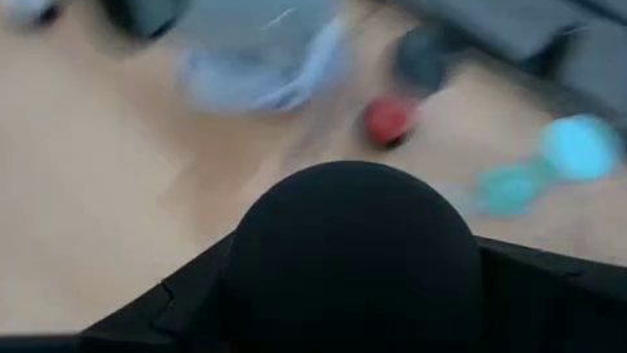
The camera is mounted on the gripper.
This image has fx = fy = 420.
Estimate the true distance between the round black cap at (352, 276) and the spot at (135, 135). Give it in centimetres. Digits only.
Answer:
32.6
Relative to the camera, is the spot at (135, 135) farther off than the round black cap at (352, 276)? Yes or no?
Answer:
Yes.
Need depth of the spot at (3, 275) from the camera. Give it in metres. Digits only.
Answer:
0.305
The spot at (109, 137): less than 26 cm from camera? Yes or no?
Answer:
No.
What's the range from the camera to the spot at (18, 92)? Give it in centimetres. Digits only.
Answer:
35.6
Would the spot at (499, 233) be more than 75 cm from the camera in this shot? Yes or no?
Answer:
No.
